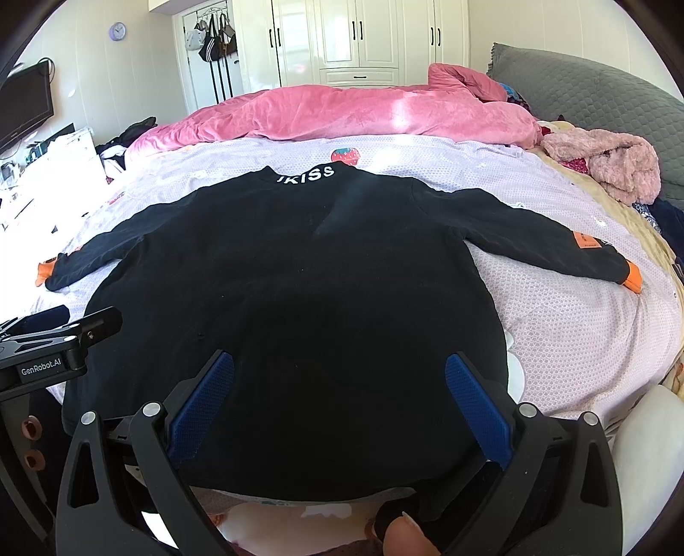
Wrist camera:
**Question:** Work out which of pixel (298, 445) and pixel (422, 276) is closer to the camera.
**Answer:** pixel (298, 445)

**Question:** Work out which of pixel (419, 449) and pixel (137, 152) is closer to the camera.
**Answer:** pixel (419, 449)

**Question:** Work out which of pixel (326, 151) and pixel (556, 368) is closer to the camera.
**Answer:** pixel (556, 368)

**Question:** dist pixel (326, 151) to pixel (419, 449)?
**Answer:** 20.5 inches

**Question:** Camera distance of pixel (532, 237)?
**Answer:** 10.2 inches

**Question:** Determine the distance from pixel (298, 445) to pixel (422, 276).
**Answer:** 6.6 inches

